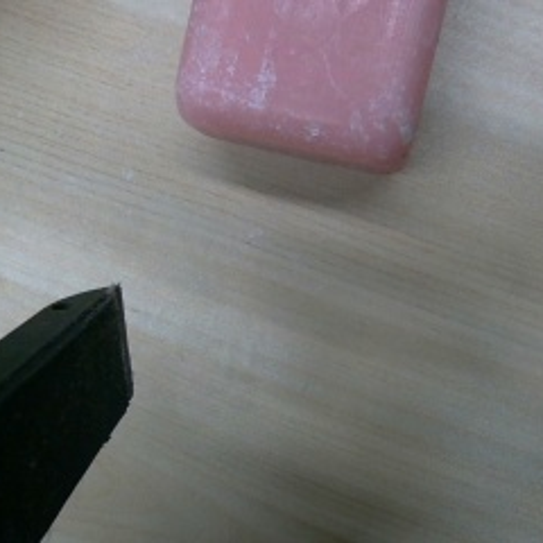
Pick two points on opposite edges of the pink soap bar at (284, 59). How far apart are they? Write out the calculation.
True size ≈ 5.1 cm
Edge pixels: (185, 38), (424, 89)
Apparent size = √((424 − 185)² + (89 − 38)²) = 244 px
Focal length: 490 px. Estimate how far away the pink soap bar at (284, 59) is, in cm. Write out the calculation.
Distance = focal length × true size / apparent size = 490 × 5.1 / 244 = 10.2 cm
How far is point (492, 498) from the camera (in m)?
0.137
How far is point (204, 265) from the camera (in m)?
0.137
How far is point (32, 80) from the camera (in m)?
0.135
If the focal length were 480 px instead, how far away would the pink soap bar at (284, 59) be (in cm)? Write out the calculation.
Distance = focal length × true size / apparent size = 480 × 5.1 / 244 = 10.0 cm
